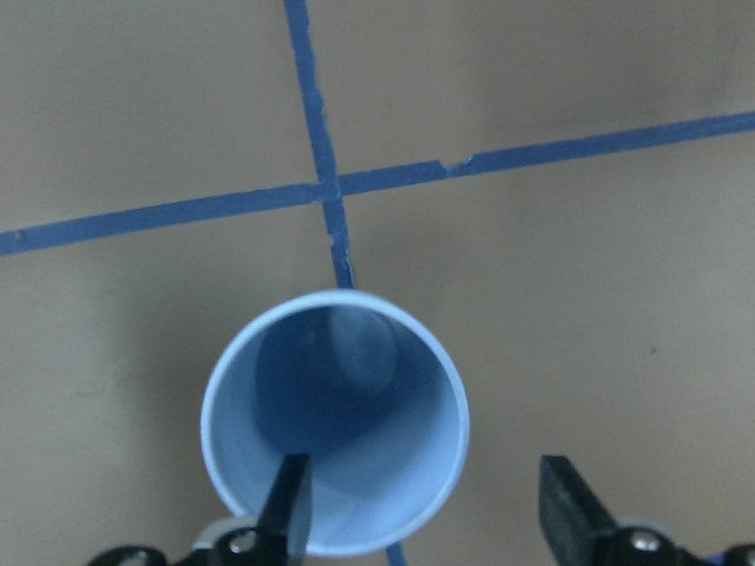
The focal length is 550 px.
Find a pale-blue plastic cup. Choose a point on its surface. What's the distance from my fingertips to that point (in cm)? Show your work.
Where the fingertips would meet: pixel (422, 480), depth ≈ 16.0 cm
Pale-blue plastic cup: pixel (336, 377), depth ≈ 27.8 cm
Forward = object depth - fingertip depth = 27.8 - 16.0 = 11.8 cm
Right of the fingertips ≈ -3.5 cm
Down from the fingertips ≈ -1.0 cm
Distance = sqrt(forward^2 + right^2 + down^2) = sqrt(11.8^2 + (-3.5)^2 + (-1.0)^2) = 12.3 cm
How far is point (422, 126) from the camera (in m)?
0.27
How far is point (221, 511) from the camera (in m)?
0.29
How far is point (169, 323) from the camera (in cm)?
27.4
